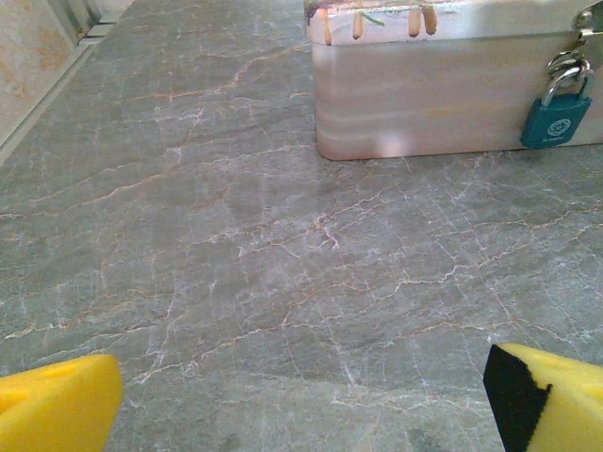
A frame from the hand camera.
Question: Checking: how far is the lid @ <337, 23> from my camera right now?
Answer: 0.159 m

